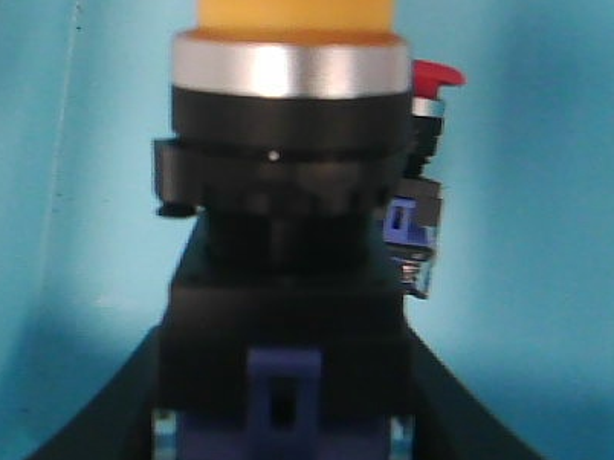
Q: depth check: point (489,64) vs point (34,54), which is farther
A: point (489,64)
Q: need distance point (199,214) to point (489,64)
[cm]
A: 21.2 cm
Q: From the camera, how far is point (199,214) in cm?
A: 10.4 cm
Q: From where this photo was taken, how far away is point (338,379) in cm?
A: 8.3 cm
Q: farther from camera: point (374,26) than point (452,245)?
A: no
